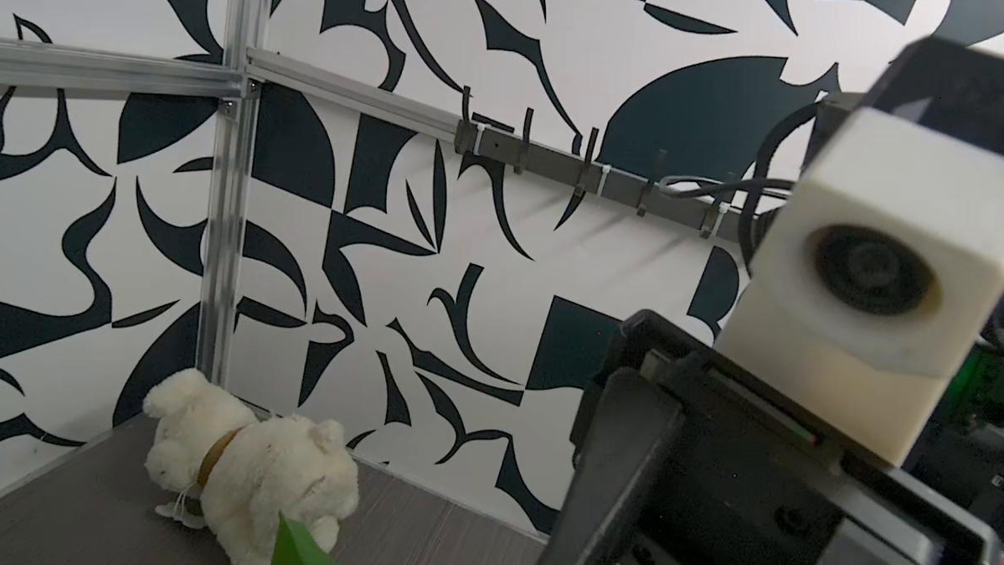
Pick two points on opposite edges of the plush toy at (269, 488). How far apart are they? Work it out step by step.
Actual span: about 24.8 cm
Edge pixels: (163, 381), (330, 550)
Apparent span = sqrt((330 - 163)^2 + (550 - 381)^2) = 238 px
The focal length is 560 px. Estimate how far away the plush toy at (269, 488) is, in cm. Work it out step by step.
Distance from the camera = focal length * actual span / apparent span = 560 * 24.8 / 238 = 58.4 cm
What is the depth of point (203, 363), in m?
0.880
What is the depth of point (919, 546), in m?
0.122
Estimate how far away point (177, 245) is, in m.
0.769
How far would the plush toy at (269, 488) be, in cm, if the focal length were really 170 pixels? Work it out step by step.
Distance from the camera = focal length * actual span / apparent span = 170 * 24.8 / 238 = 17.7 cm
